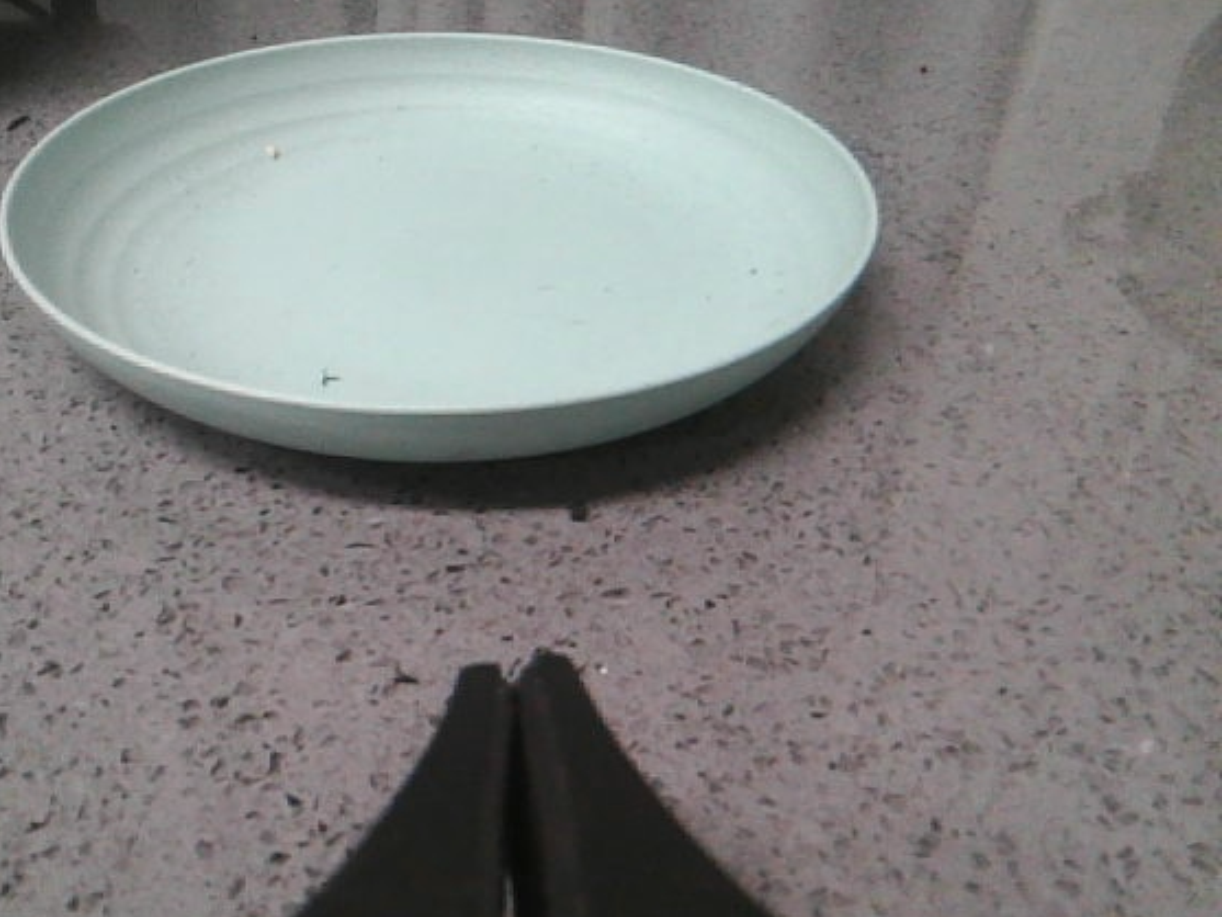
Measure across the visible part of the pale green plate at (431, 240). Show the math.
True span: about 18.1 cm
Edge pixels: (1, 247), (874, 247)
Apparent span = 874 - 1 = 873 px
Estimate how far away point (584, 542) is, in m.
0.197
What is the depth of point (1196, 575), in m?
0.195
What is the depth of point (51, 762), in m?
0.157
